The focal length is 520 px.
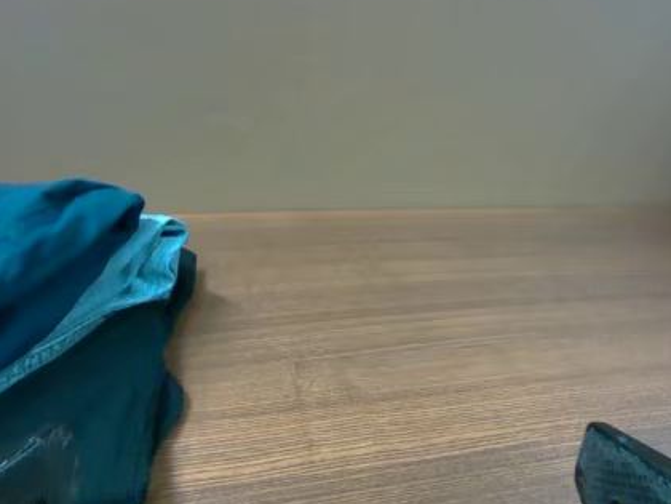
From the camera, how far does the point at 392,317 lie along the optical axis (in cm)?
45.3

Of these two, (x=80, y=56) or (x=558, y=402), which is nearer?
(x=558, y=402)

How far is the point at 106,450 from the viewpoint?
0.889 ft

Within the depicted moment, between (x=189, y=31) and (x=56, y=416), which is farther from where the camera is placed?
(x=189, y=31)

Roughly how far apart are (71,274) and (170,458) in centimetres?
12.4

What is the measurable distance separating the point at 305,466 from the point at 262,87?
15.87 inches

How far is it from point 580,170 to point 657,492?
0.71 m

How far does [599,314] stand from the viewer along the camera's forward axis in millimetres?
484

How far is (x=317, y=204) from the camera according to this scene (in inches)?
25.45

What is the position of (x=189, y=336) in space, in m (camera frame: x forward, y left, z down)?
(0.404, 0.115, 0.066)

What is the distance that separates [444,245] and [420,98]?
17.4 centimetres

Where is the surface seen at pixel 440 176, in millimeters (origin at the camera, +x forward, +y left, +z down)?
(666, -133, -96)

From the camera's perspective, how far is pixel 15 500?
2.96 inches

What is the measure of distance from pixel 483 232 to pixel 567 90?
0.21 m

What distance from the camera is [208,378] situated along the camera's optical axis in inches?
14.38

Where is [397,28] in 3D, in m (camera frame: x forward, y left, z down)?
(0.561, -0.066, -0.240)

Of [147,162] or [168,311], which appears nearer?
[168,311]

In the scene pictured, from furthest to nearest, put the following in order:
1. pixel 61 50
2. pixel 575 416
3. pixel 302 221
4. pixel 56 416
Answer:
1. pixel 302 221
2. pixel 61 50
3. pixel 575 416
4. pixel 56 416

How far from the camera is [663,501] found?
7.1 centimetres

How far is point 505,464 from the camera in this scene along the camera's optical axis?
319mm

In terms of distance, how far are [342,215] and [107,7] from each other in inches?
12.88

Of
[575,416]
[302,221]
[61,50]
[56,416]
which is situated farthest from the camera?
[302,221]

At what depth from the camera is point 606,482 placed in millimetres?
86
